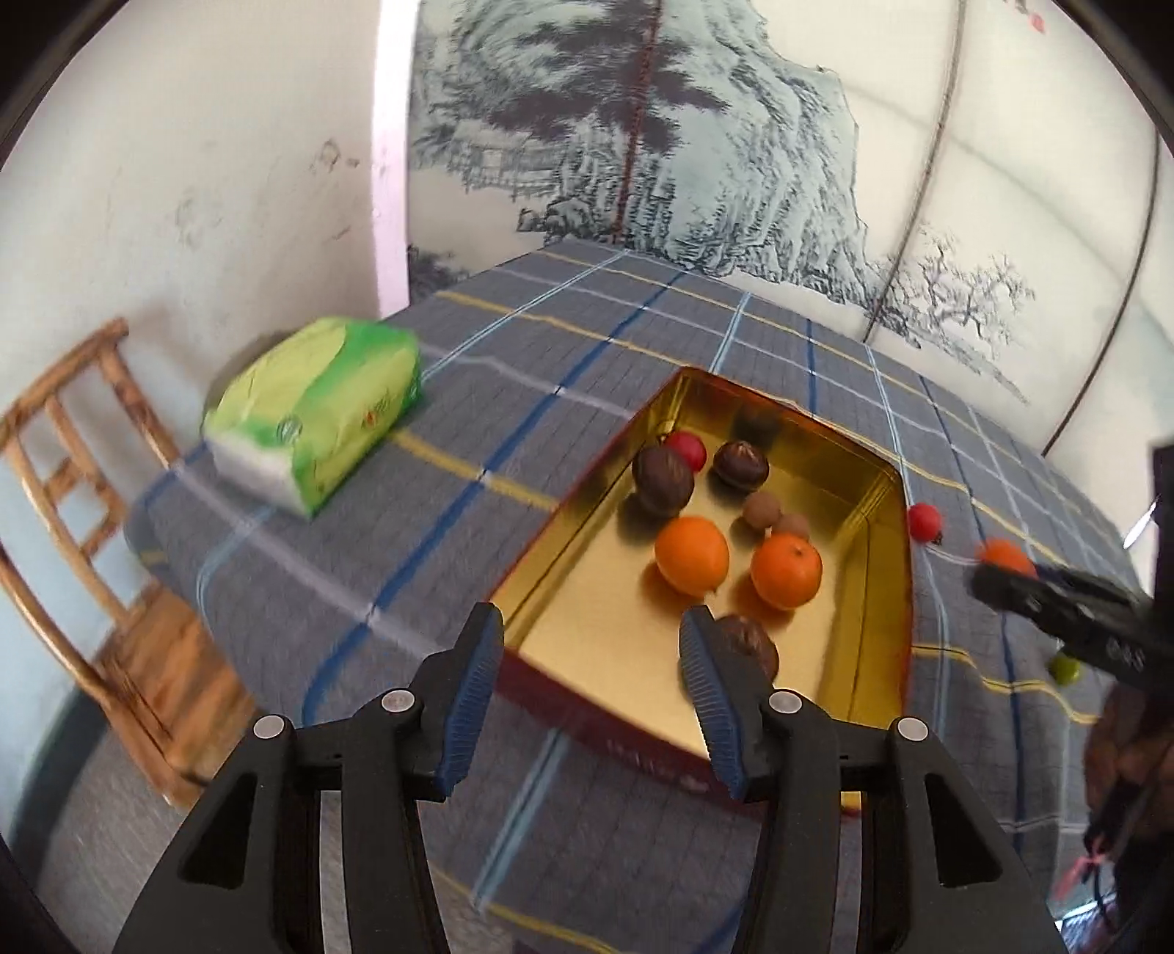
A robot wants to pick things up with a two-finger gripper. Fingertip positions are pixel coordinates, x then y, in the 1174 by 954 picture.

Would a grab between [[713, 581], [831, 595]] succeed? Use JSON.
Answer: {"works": false, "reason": "blocked"}

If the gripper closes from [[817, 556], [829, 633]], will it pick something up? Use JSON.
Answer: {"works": false, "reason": "slips"}

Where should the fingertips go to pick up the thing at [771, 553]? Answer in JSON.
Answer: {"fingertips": [[734, 550], [817, 620]]}

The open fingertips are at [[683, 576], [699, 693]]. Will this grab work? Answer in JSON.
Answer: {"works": false, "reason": "finger_hits_object"}

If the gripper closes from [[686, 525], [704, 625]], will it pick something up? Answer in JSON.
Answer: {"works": true}

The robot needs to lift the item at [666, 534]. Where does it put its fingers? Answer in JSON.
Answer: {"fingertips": [[632, 543], [736, 599]]}

